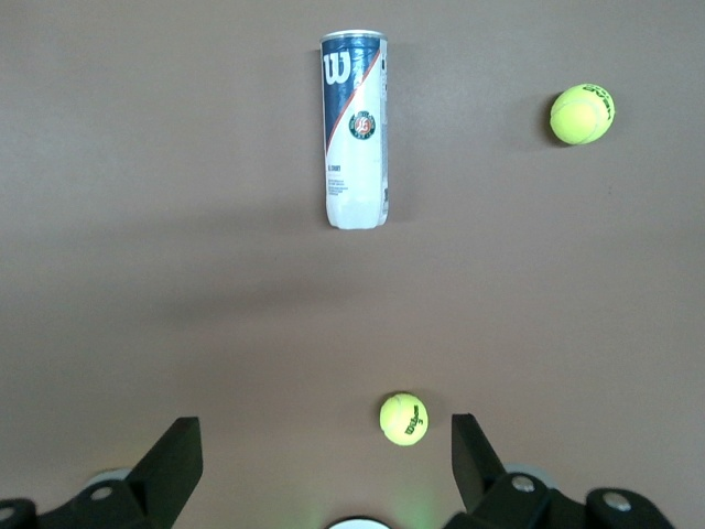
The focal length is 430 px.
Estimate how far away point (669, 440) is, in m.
0.66
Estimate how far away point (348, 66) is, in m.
0.45
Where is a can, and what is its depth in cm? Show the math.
Position in the image: (354, 54)
Edges: (353, 30), (356, 228)
Span in pixels = sqrt((356 - 353)^2 + (228 - 30)^2) = 198 px
Real span ≈ 20.8 cm
Distance from the camera = focal length * real span / span in pixels = 430 * 20.8 / 198 = 45.2 cm
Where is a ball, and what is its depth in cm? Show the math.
Position in the image: (584, 110)
Edges: (582, 84), (582, 143)
Span in pixels = 143 - 84 = 59 px
Real span ≈ 6.5 cm
Distance from the camera = focal length * real span / span in pixels = 430 * 6.5 / 59 = 47.4 cm
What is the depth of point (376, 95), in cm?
45.9
